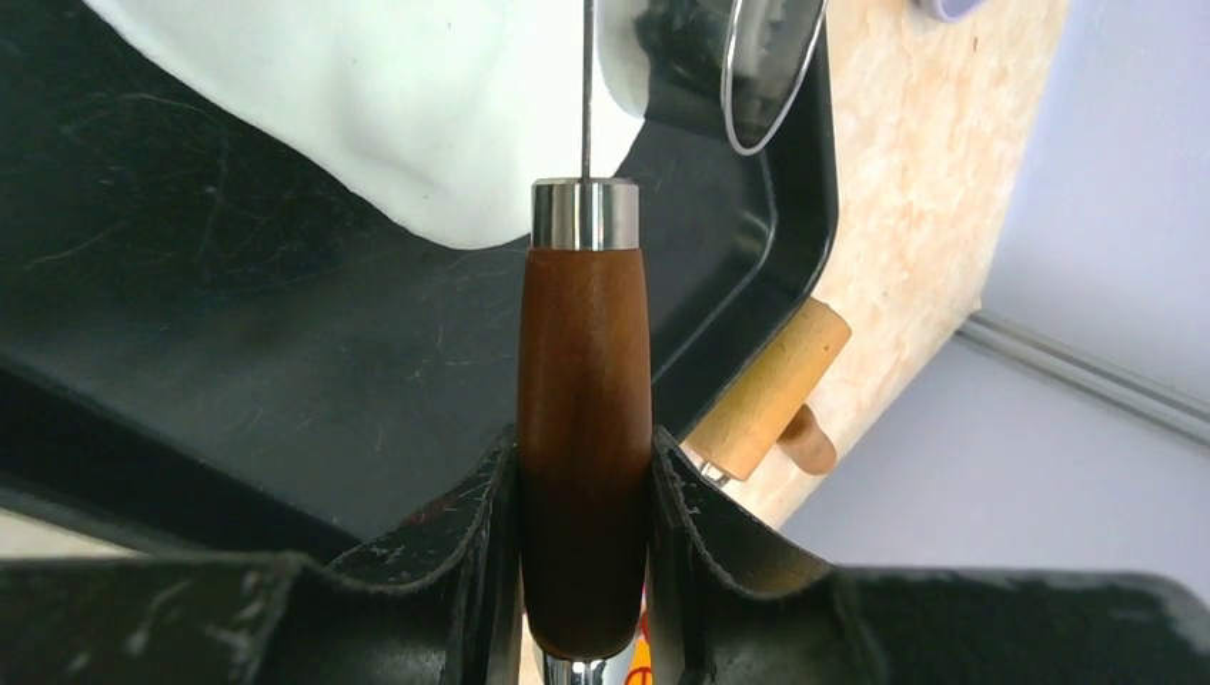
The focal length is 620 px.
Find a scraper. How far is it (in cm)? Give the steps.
Location: (582, 343)
Edges: (520, 342), (649, 342)
Size in pixels = 649 - 520 = 129 px
True size ≈ 2.5 cm
Depth = focal length × true size / size in pixels = 620 × 2.5 / 129 = 12.0 cm
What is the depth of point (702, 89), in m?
0.157
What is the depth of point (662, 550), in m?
0.088
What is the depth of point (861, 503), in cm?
56.9
